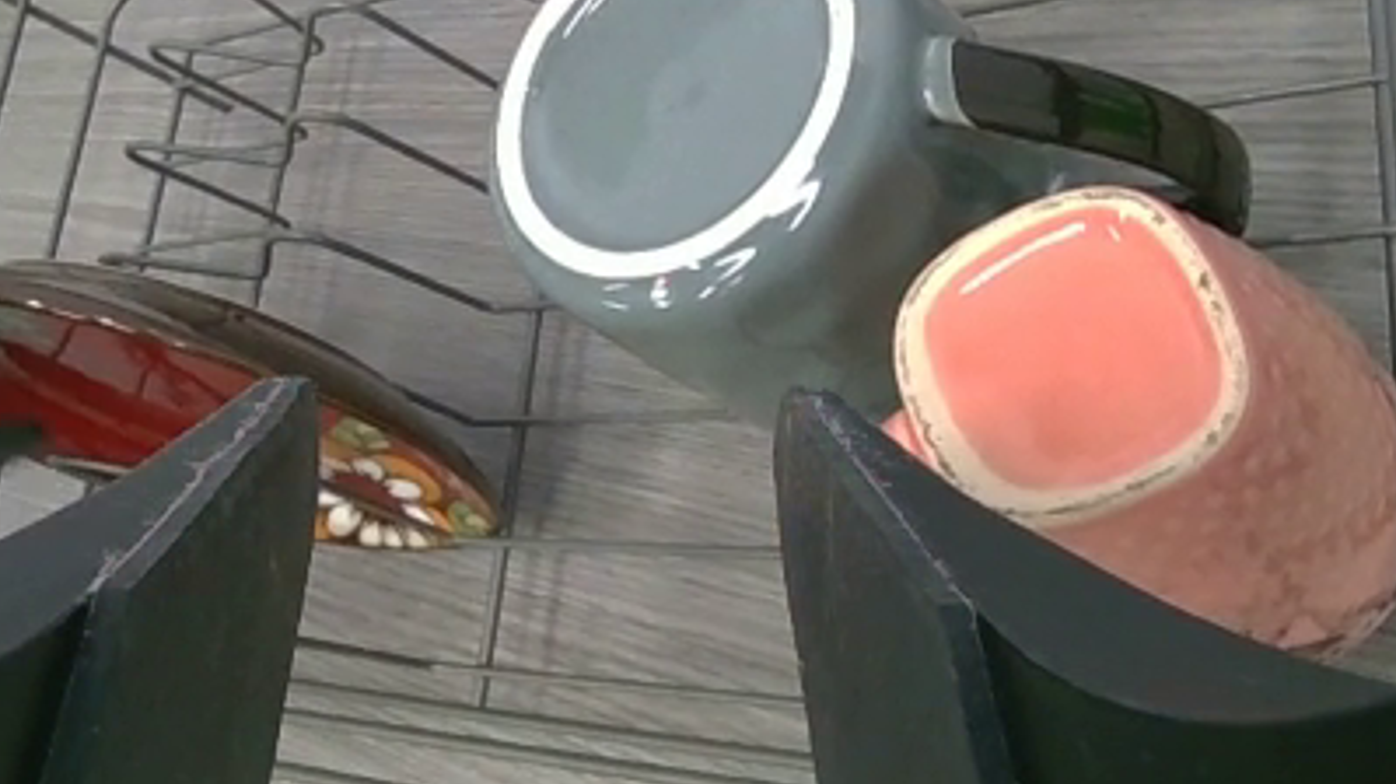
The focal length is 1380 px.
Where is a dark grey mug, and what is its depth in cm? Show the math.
Position in the image: (750, 120)
Endpoints: (726, 404), (951, 12)
Span in pixels = √((951 - 726)² + (404 - 12)²) = 452 px
Actual span ≈ 7.7 cm
Depth = focal length · actual span / span in pixels = 1380 · 7.7 / 452 = 23.5 cm
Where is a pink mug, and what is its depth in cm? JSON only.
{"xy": [1114, 372], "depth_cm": 17.0}
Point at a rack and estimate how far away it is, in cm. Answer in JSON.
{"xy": [306, 15], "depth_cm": 48.0}
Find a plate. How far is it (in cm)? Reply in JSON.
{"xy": [96, 355], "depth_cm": 28.1}
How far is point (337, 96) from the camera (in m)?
0.456
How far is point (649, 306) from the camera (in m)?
0.218
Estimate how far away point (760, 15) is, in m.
0.224
